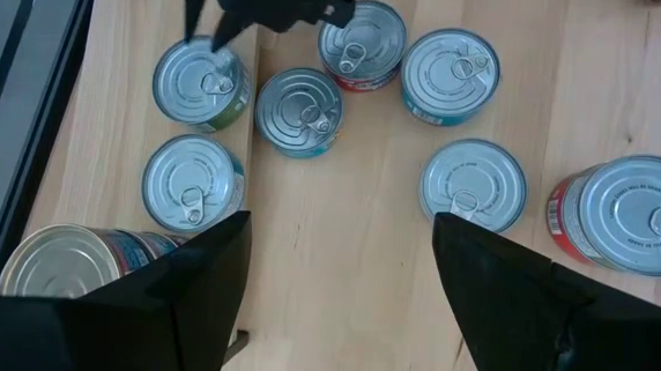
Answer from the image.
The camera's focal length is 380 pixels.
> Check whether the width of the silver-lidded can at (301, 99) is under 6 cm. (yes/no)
no
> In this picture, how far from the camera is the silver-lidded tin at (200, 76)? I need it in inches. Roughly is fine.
13 in
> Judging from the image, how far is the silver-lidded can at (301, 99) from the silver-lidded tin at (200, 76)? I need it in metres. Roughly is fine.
0.10 m
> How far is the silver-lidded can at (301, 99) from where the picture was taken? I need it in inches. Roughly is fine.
14 in
